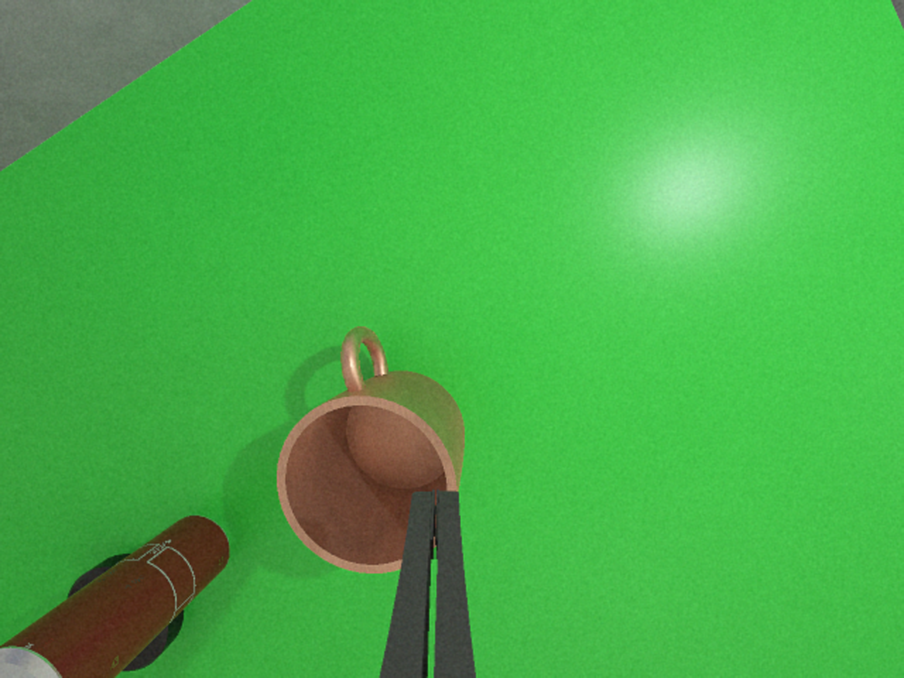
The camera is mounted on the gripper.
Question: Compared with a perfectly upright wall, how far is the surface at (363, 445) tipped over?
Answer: approx. 90 deg

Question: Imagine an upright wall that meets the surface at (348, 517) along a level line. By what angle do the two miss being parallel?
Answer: approx. 1 deg

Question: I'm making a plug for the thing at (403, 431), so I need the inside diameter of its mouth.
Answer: approx. 8.8 centimetres

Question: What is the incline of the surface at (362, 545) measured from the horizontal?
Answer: approx. 90 deg

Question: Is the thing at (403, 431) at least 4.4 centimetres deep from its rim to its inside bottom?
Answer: yes

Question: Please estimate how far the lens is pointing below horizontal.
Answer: approx. 81 deg

